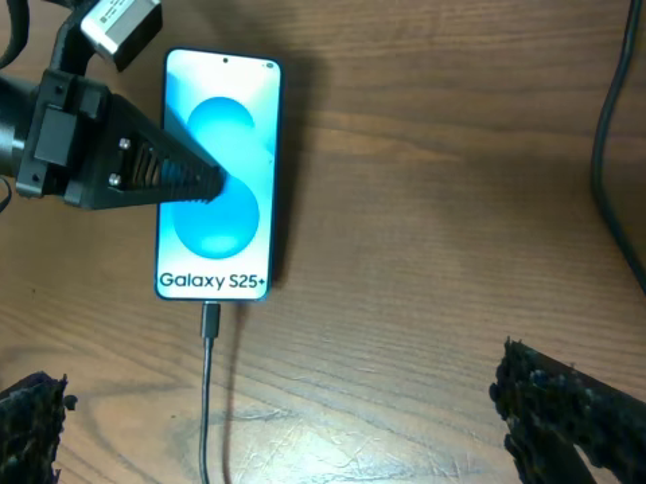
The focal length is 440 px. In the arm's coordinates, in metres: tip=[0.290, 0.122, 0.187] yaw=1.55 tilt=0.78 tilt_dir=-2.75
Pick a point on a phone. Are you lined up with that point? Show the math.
Phone: pixel (222, 86)
Spot straight below the gripper: (381, 376)
Offset right in the image ≈ -0.078 m
Offset up in the image ≈ 0.178 m
Image right, in the arm's axes = (cos(yaw), sin(yaw)) = (cos(1.55), sin(1.55)) = (0.021, 1.000)
Image up, in the arm's axes = (-sin(yaw), cos(yaw)) = (-1.000, 0.021)
Move = offset right × image right + offset up × image up = -0.078 × (0.021, 1.000) + 0.178 × (-1.000, 0.021) = (-0.180, -0.074) m
New position = tip + move = (0.290, 0.122) + (-0.180, -0.074) = (0.110, 0.048) m
Distance to move = √((-0.180)² + (-0.074)²) = 0.195 m
Lined up (within 0.02 m)? 0.195 ≥ 0.02, so no
